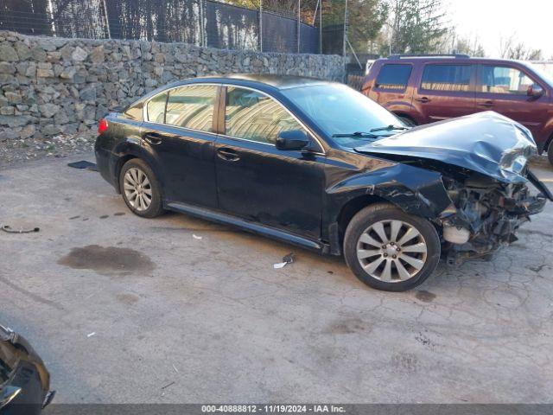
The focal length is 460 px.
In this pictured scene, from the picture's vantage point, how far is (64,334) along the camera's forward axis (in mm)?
3307

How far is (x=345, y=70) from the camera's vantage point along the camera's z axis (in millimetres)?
23578

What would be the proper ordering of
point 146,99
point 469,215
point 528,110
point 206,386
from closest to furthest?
point 206,386 → point 469,215 → point 146,99 → point 528,110

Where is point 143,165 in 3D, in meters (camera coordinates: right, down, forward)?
(-1.57, -0.49, 5.38)

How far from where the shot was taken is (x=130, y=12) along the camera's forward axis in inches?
445

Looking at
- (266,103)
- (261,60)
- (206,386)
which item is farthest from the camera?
(261,60)

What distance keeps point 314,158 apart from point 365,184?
0.53 m

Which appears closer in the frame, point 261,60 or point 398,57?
point 398,57

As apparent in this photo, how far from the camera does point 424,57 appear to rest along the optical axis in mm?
8922

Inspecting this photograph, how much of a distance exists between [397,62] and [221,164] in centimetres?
590

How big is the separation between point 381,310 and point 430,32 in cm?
3133

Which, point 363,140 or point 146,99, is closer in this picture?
point 363,140

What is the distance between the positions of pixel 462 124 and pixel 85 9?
9.10 m

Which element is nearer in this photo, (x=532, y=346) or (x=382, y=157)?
(x=532, y=346)

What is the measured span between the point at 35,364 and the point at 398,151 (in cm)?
293

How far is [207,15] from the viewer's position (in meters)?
13.7

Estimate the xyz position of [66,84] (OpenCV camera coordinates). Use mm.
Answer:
(-4429, -2603, 9672)

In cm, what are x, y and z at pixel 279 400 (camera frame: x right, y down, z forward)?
(2, 114, 270)

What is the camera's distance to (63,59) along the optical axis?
948 centimetres

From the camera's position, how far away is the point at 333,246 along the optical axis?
411cm

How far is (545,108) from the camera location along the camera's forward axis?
7.89 meters

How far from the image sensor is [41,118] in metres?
9.37

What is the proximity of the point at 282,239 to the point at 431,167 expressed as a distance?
4.95 feet
